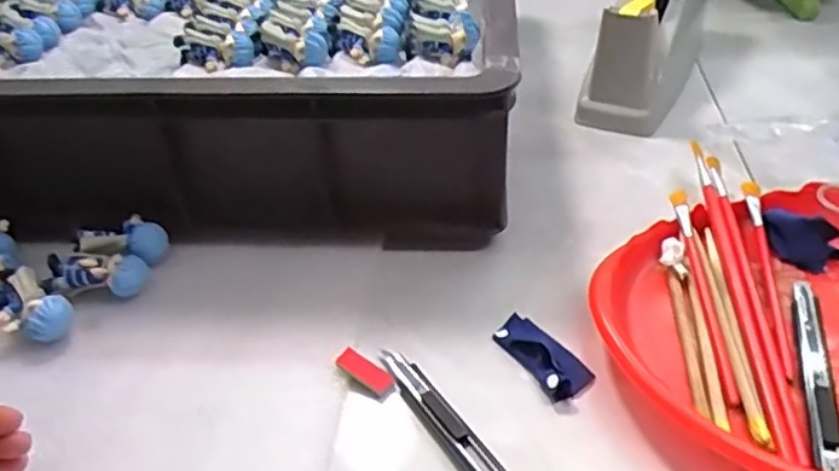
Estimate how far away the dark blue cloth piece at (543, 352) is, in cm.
41.7
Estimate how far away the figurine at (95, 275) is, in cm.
47.6
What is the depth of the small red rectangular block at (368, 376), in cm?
41.3
